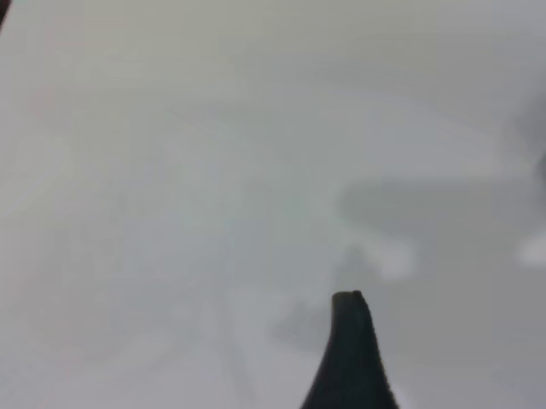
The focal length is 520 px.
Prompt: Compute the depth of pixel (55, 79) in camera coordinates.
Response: Approximately 0.278 meters.

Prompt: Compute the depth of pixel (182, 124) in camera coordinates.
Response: Approximately 0.263 meters.

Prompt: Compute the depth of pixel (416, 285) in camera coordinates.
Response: Approximately 0.233 meters.

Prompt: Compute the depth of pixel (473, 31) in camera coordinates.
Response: Approximately 0.242 meters.

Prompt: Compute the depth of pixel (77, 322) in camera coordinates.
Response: Approximately 0.260 meters.

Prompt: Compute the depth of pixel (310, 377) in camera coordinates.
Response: Approximately 0.235 meters.

